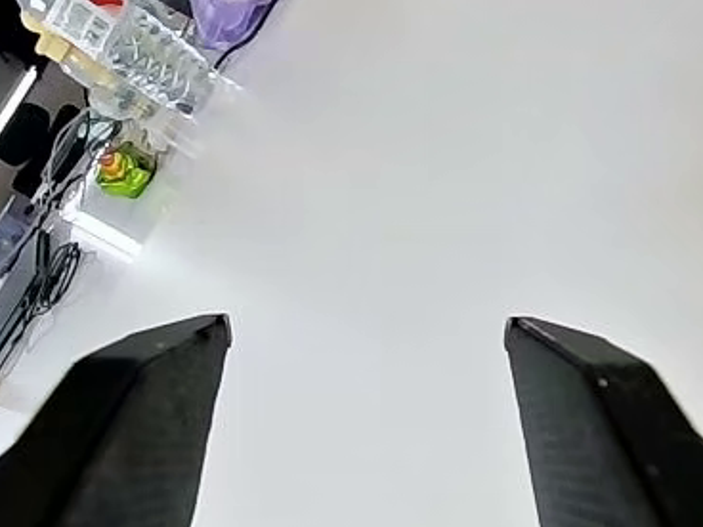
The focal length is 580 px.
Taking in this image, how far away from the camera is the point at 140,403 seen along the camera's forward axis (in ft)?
0.224

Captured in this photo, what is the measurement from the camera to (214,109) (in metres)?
0.578

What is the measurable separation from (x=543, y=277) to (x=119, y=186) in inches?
22.01

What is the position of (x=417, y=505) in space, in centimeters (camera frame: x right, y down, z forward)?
(1.8, 6.7, 15.4)

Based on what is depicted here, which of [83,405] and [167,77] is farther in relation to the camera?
[167,77]

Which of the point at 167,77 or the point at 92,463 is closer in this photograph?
the point at 92,463

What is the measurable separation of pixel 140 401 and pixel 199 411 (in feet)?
0.072

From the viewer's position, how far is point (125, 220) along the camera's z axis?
0.638m

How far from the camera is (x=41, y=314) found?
2.387 ft

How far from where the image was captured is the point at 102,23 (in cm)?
56.3

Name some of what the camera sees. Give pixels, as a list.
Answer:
- clear bottle [85,10]

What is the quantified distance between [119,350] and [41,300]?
76.8 centimetres

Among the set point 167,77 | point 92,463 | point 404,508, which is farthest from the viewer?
point 167,77

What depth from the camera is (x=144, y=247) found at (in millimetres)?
529

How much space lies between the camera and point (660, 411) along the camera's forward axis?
6.1 cm

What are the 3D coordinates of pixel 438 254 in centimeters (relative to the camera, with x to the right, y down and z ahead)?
(3.0, -0.3, 20.0)

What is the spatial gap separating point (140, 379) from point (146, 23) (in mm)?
594

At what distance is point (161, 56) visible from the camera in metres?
0.598
